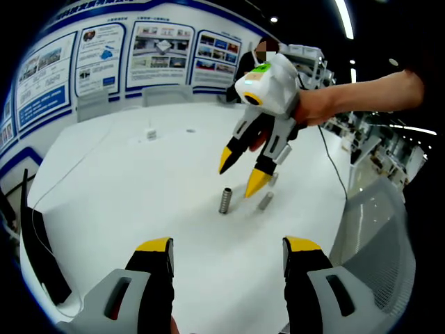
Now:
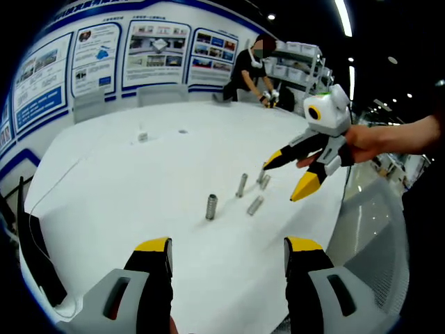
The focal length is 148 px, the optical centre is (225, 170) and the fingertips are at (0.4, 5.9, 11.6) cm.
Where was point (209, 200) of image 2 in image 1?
[224, 194]
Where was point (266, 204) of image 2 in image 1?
[276, 201]
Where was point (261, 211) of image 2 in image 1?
[271, 207]
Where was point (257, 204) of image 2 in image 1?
[267, 200]
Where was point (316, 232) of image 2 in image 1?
[323, 228]
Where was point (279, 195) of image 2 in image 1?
[287, 191]
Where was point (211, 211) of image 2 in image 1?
[225, 205]
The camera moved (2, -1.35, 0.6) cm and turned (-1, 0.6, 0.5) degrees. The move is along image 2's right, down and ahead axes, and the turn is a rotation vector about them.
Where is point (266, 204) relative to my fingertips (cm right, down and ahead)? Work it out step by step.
Same point in image 1: (276, 201)
Lens distortion: small
With the camera's turn undone = (276, 201) rotated by (1, -0.6, -0.5) degrees = (274, 198)
Disparity in x = 274 - 266 = 8 px, too small to triangulate
Estimated depth ~ 31.3 cm
Right of the camera ~ 9.1 cm
Down from the camera ~ 7.6 cm
Offset = (right, down, depth) - fingertips = (9.1, 7.6, 31.3) - (0.4, 5.9, 11.6) = (8.7, 1.7, 19.7) cm
Between the fingers? no
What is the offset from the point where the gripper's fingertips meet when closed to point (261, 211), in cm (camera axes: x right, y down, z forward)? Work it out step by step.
Same point in image 1: (271, 207)
Lens distortion: small
With the camera's turn undone = (271, 207) rotated by (1, -0.6, -0.5) degrees = (269, 204)
Disparity in x = 269 - 261 = 8 px, too small to triangulate
Estimated depth ~ 29.4 cm
Right of the camera ~ 7.5 cm
Down from the camera ~ 8.5 cm
Offset = (right, down, depth) - fingertips = (7.5, 8.5, 29.4) - (0.4, 5.9, 11.6) = (7.1, 2.6, 17.8) cm
Between the fingers? no
